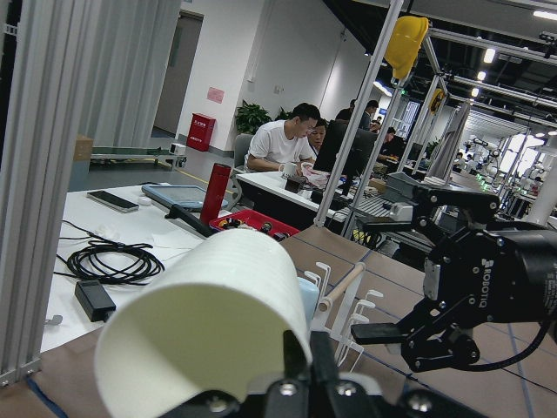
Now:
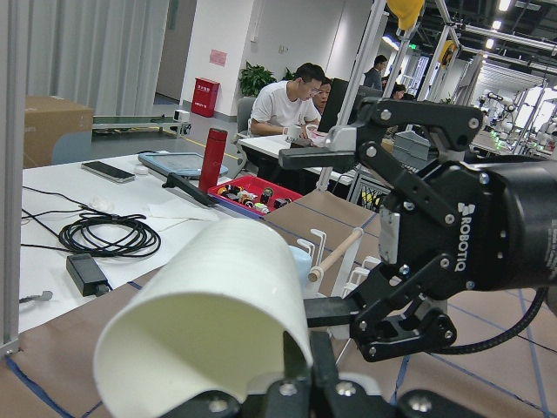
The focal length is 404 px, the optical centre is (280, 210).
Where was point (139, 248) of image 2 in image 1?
[145, 277]
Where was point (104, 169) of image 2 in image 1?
[109, 198]
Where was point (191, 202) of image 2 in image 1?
[192, 233]
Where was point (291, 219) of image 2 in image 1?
[292, 252]
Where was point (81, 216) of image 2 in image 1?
[89, 243]
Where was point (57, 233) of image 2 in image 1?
[66, 260]
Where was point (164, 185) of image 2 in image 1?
[166, 216]
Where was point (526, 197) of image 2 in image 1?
moved
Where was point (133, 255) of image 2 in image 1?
[139, 283]
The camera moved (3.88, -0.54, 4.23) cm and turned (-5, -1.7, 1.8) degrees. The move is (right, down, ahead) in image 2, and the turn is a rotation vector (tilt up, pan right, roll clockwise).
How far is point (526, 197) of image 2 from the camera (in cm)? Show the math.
Same point in image 1: it moved, so can't triangulate
Depth by eye ≈ 21.3 cm
